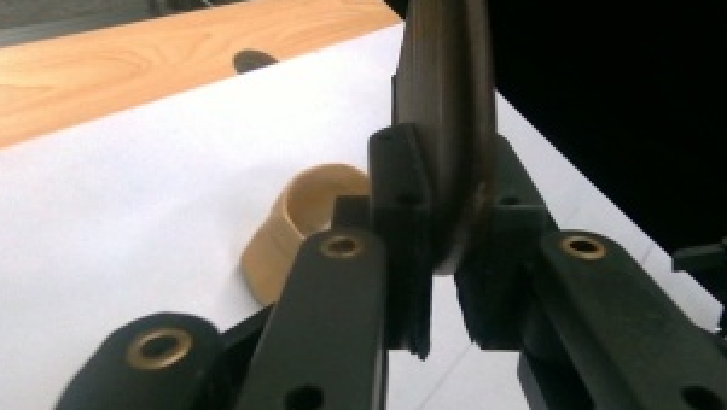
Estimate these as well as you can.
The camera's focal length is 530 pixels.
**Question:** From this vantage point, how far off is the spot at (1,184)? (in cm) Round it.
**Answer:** 33

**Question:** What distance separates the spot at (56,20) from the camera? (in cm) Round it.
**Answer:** 124

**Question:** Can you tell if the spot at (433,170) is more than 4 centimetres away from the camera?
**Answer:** yes

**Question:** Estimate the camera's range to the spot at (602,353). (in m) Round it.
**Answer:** 0.06

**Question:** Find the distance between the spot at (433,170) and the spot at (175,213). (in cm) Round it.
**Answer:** 31

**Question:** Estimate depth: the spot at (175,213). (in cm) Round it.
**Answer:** 36

